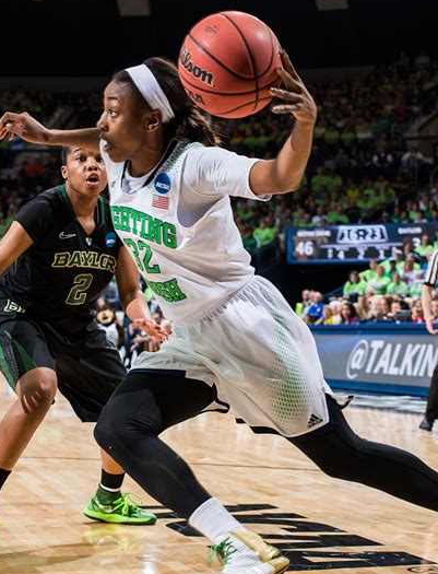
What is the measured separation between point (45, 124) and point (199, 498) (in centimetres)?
2607

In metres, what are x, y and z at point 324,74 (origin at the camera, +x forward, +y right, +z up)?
(28.93, 3.42, 6.83)

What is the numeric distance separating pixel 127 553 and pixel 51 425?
4.88 meters

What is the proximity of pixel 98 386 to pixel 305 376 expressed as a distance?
149 centimetres

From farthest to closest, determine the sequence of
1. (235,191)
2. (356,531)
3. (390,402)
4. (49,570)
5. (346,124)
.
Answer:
(346,124), (390,402), (356,531), (49,570), (235,191)

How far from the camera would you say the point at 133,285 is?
421 cm

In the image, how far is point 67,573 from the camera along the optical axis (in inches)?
129

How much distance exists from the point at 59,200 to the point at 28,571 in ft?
5.40

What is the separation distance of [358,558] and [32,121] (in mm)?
2219

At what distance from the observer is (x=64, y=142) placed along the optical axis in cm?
361

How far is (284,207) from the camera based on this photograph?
20.6 m

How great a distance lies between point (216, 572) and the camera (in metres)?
3.29

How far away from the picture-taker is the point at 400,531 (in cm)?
405

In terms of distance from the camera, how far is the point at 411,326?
11.0m

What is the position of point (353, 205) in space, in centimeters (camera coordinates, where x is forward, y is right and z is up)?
(2015, 303, 184)

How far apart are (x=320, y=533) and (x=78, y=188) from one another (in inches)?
74.8

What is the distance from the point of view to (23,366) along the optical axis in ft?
12.5

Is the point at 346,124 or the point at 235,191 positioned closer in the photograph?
the point at 235,191

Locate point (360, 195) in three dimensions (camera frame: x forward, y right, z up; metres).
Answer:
(20.78, 3.30, 2.13)

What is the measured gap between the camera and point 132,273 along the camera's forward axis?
13.7 feet

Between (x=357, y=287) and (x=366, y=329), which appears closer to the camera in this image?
(x=366, y=329)

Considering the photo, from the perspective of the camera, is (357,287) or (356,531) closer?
(356,531)

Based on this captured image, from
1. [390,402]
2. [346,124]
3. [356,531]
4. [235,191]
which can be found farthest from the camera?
[346,124]
